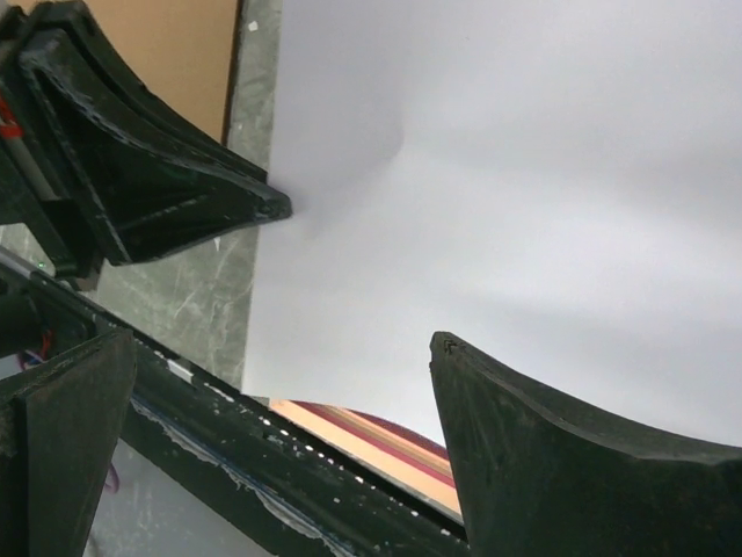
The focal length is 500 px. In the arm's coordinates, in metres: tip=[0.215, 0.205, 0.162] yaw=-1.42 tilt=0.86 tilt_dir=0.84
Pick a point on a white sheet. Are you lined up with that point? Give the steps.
White sheet: pixel (528, 153)
Where the gripper would land if it went straight down: (459, 256)
Offset right in the image ≈ 0.028 m
Offset up in the image ≈ 0.053 m
Image right, in the arm's axes = (cos(yaw), sin(yaw)) = (cos(-1.42), sin(-1.42)) = (0.150, -0.989)
Image up, in the arm's axes = (-sin(yaw), cos(yaw)) = (0.989, 0.150)
Move = offset right × image right + offset up × image up = 0.028 × (0.150, -0.989) + 0.053 × (0.989, 0.150) = (0.057, -0.020) m
New position = tip + move = (0.215, 0.205) + (0.057, -0.020) = (0.272, 0.185) m
Distance to move = √(0.057² + (-0.020)²) = 0.060 m
Lined up (within 0.02 m)? 0.060 ≥ 0.02, so no
